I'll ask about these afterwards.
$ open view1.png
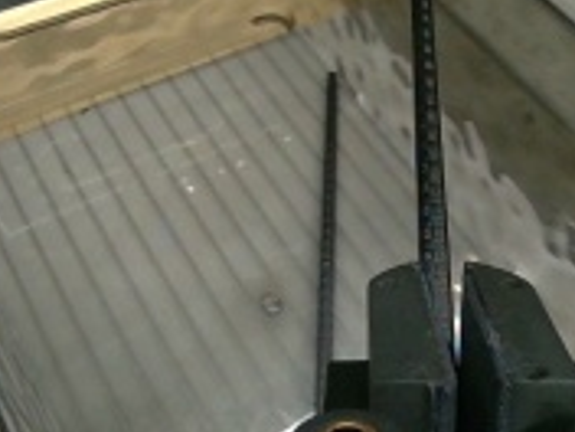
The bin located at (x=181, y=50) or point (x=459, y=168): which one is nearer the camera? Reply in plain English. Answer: Point (x=459, y=168) is nearer.
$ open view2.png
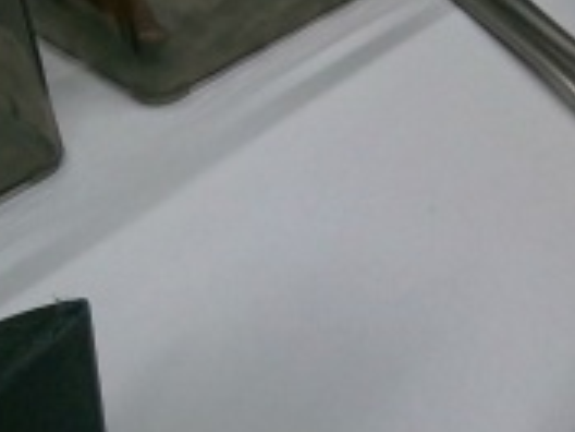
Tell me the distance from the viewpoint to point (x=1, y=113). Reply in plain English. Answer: It's about 19.2 centimeters away.
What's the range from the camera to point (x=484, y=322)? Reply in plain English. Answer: 17.5 centimeters or so.
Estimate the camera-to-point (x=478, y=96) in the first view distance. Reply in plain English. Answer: That's 21.5 centimeters.
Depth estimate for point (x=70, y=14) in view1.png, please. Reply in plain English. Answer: That's 28.0 centimeters.
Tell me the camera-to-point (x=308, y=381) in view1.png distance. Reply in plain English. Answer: 22.3 centimeters or so.
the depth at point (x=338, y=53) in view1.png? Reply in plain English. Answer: 29.5 centimeters or so.
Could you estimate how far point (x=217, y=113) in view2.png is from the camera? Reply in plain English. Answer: 23.6 centimeters or so.
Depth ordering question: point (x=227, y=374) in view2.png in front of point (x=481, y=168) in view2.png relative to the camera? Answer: Yes.
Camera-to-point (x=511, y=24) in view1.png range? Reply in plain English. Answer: 22.9 centimeters.
